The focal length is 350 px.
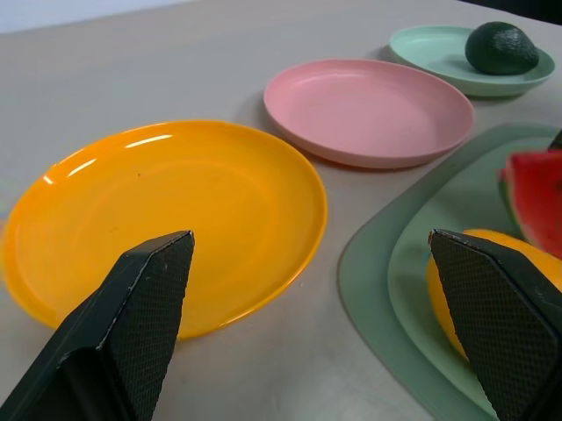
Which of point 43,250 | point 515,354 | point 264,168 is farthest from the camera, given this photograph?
point 264,168

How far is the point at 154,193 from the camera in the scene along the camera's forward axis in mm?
253

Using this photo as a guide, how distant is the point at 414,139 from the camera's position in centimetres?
30.8

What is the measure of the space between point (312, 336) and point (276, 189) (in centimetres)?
11.2

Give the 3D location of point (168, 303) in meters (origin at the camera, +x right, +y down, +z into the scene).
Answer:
(-0.026, 0.021, 0.081)

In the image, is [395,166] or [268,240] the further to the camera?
[395,166]

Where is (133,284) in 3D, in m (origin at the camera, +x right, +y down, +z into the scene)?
(-0.028, 0.014, 0.066)

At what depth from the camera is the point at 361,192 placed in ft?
0.86

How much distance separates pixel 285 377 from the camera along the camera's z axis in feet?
0.53

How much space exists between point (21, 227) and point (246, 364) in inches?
6.55

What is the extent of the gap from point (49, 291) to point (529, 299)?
0.21m

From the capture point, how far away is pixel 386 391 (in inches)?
6.16

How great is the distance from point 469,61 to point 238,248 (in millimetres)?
402

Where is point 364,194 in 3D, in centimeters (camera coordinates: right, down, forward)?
(6.3, -1.3, 26.0)

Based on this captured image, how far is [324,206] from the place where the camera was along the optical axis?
0.743ft

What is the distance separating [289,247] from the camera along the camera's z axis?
21.2cm

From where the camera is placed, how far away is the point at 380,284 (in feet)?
0.64

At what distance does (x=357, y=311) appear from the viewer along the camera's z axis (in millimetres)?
183

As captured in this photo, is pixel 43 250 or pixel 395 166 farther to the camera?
pixel 395 166

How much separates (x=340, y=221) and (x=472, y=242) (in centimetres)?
15.5

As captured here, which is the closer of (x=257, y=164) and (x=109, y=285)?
(x=109, y=285)

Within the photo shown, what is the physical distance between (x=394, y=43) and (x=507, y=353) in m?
0.48

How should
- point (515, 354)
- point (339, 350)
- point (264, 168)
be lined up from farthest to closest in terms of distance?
1. point (264, 168)
2. point (339, 350)
3. point (515, 354)
